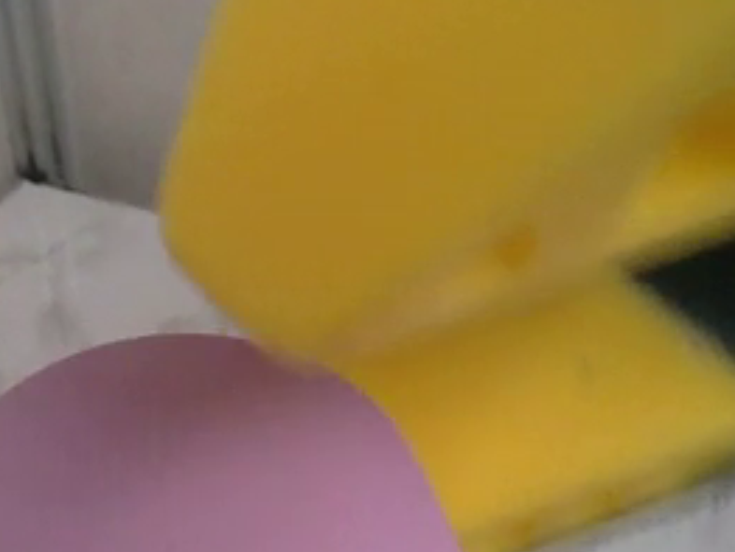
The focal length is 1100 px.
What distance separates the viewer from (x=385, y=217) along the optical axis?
6.3 cm

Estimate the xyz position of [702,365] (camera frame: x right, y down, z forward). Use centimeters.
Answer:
(3.6, 1.0, 12.3)

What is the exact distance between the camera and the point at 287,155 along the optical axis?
66mm

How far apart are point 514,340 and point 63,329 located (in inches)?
22.53

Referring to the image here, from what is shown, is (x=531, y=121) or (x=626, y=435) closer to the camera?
(x=531, y=121)

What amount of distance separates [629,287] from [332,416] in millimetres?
54

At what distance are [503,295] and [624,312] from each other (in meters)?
0.059

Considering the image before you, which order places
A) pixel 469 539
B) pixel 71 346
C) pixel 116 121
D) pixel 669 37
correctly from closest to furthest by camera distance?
pixel 669 37
pixel 469 539
pixel 71 346
pixel 116 121

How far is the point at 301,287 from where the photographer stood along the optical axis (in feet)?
0.219

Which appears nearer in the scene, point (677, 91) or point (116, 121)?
point (677, 91)

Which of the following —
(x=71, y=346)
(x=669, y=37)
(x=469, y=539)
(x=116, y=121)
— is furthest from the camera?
(x=116, y=121)

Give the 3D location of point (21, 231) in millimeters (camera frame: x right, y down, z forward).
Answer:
(-242, -32, 749)

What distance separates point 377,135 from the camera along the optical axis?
6.3 cm

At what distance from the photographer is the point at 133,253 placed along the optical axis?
72.9 centimetres

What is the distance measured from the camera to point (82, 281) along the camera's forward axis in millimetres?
698

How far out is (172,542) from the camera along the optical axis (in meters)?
0.073

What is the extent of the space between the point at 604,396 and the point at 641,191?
57mm

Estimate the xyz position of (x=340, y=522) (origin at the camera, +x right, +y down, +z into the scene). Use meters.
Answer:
(-0.002, 0.017, 0.076)

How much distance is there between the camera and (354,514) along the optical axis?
0.077 metres

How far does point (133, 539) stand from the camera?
0.073 metres
